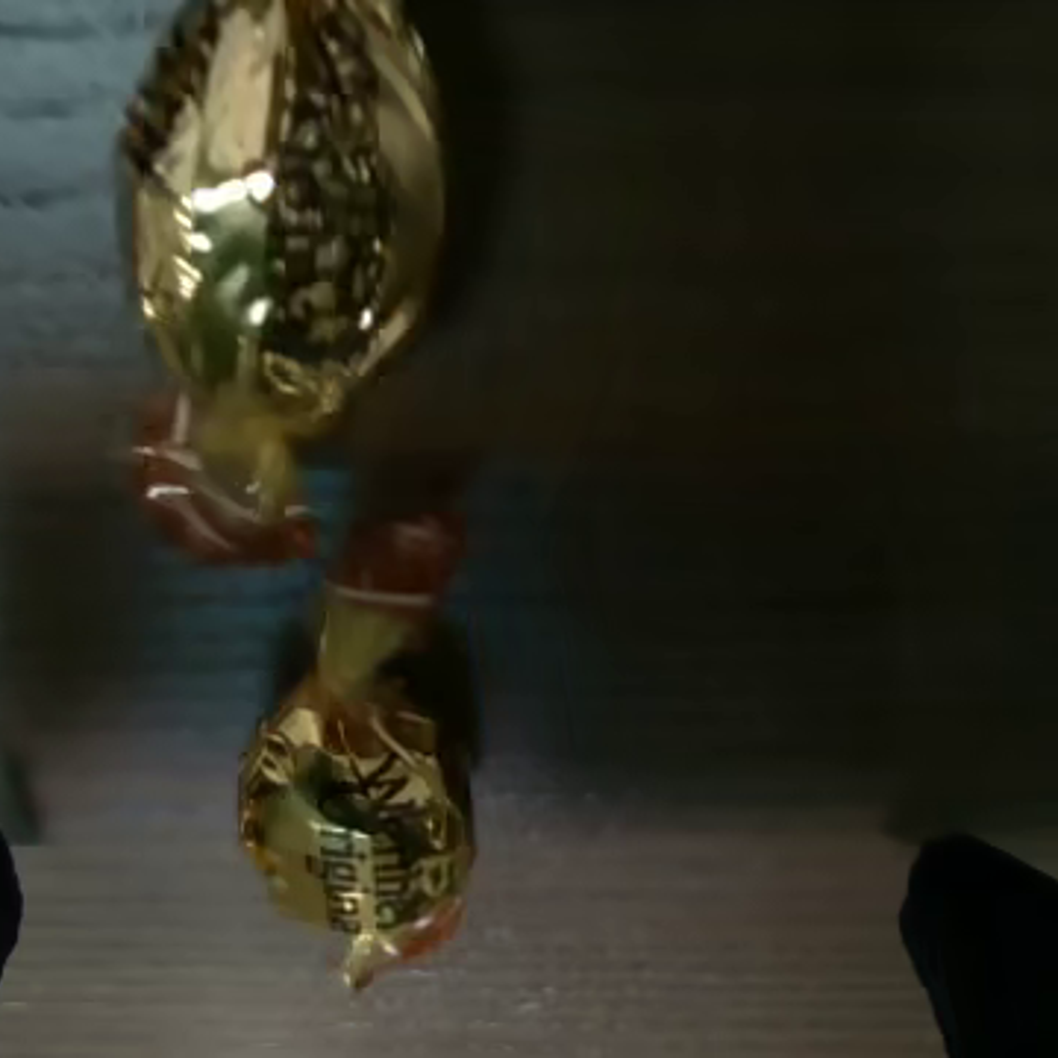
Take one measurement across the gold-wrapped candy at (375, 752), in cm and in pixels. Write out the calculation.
Actual size ≈ 2.0 cm
Edge pixels: (248, 757), (462, 749)
Size in pixels = √((462 - 248)² + (757 - 749)²) = 214 px
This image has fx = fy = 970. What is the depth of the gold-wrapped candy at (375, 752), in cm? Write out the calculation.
Depth = focal length × actual size / size in pixels = 970 × 2.0 / 214 = 9.1 cm
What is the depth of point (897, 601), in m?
0.089
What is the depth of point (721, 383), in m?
0.078
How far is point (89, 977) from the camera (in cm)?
11.6
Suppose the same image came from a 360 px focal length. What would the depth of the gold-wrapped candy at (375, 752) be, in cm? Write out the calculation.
Depth = focal length × actual size / size in pixels = 360 × 2.0 / 214 = 3.4 cm
